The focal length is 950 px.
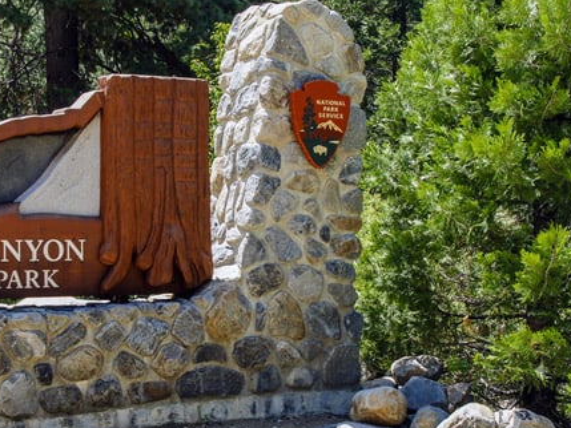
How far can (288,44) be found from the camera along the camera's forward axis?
22.3 ft

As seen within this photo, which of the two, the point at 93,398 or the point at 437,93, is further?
the point at 437,93

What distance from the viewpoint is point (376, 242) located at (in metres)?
7.58

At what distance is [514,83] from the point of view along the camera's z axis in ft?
21.5

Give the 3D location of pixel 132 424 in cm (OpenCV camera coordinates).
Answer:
(-100, 139, 611)

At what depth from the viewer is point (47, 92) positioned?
14495 millimetres

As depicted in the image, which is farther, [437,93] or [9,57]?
[9,57]

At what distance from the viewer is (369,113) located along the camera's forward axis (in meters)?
19.7

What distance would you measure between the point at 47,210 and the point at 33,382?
111 centimetres

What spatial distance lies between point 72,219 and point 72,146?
480 millimetres

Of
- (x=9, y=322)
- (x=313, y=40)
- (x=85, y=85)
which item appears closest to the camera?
(x=9, y=322)

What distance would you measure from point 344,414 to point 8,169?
2925 millimetres

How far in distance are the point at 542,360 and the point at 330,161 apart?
2.03 metres

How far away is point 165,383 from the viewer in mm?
6233

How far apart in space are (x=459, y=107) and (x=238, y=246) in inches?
73.0

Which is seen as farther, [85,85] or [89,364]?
[85,85]

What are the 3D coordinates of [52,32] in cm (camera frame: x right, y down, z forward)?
(-363, -283, 1474)

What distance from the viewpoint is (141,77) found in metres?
6.38

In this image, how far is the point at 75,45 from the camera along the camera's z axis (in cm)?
1496

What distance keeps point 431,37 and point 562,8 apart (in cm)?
133

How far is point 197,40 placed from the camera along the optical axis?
14.7m

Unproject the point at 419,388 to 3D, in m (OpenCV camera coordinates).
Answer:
(0.96, 1.25, 6.79)

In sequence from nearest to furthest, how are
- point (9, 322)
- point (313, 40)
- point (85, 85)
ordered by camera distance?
point (9, 322) → point (313, 40) → point (85, 85)
